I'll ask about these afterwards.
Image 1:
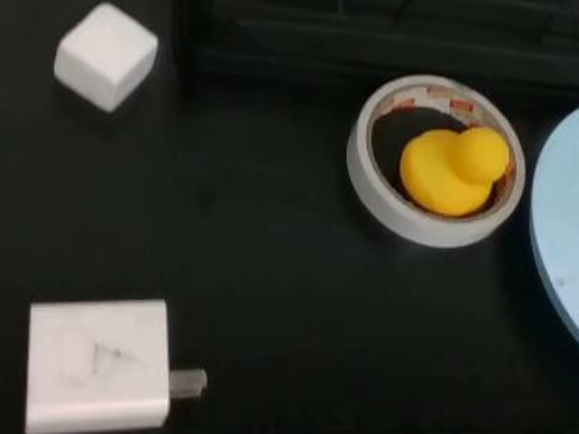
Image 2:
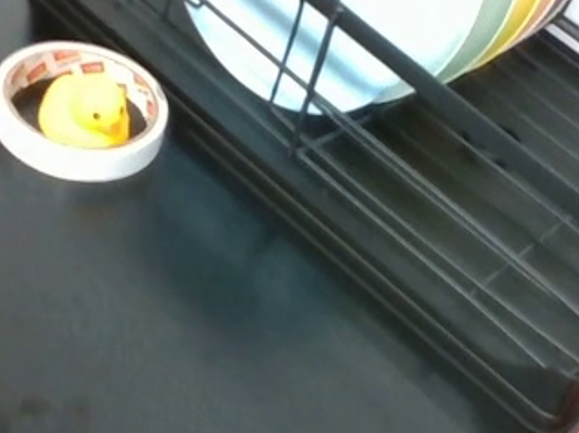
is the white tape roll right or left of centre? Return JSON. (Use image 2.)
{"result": "left"}
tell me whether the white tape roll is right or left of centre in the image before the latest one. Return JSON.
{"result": "right"}
